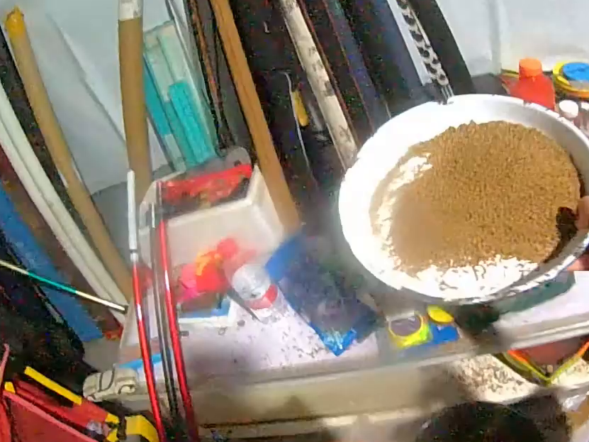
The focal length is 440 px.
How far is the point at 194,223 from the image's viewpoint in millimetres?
861

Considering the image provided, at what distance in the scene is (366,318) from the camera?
71.8cm

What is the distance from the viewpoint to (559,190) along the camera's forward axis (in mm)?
362

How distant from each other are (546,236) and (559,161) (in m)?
0.089

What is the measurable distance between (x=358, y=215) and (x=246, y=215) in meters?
0.409

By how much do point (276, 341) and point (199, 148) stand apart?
56.4 cm

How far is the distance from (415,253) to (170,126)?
0.906 meters

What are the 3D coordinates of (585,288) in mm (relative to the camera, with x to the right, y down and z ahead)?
(479, 103, 598)

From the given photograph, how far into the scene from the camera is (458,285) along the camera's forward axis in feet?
1.223

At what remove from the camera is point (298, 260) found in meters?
0.816

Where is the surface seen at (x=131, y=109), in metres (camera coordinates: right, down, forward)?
(-0.441, -0.298, 1.072)

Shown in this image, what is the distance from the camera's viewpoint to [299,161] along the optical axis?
0.849 meters

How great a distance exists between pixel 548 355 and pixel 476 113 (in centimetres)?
57.4

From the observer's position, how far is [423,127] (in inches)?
19.26

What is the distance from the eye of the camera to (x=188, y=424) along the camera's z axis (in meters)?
0.760

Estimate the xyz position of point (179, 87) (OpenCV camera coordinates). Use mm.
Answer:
(-302, -339, 1046)

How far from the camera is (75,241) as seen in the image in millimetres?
1233
